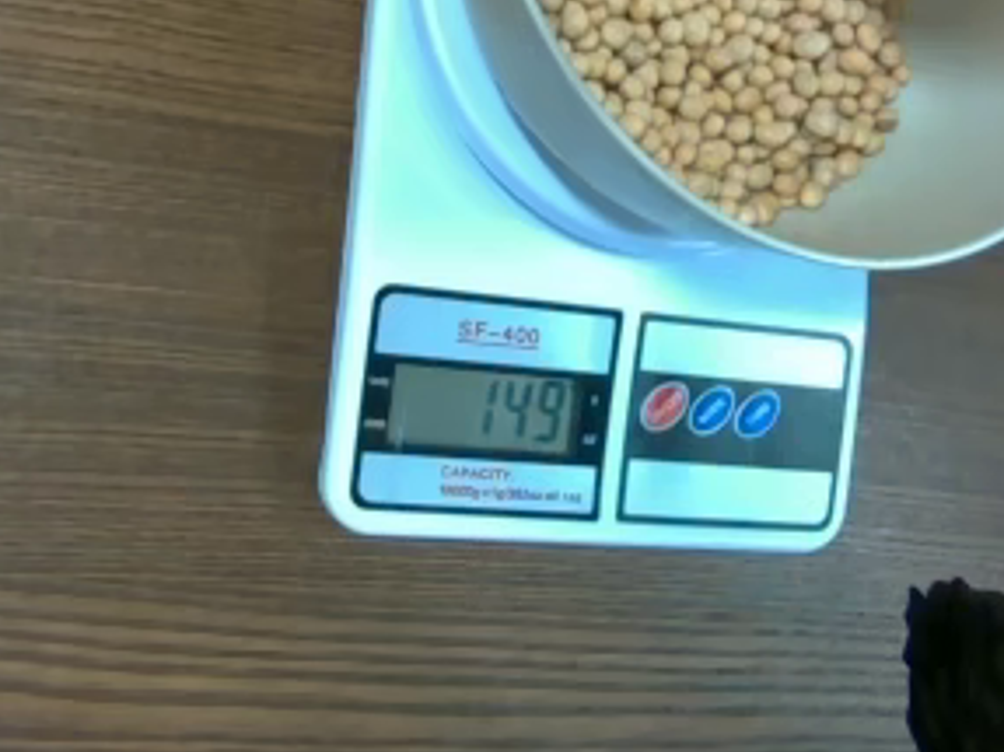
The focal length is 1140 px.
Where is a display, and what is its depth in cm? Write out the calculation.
Position in the image: (498, 410)
Edge pixels: (394, 404), (575, 414)
Size in the image = sqrt((575 - 394)**2 + (414 - 404)**2) = 181 px
Real size ~ 4.8 cm
Depth = focal length * real size / size in the image = 1140 * 4.8 / 181 = 30.2 cm
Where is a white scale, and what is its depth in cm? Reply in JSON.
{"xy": [592, 369], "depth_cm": 29.6}
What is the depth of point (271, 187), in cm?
29.6
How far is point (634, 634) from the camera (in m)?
0.31
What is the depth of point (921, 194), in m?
0.27
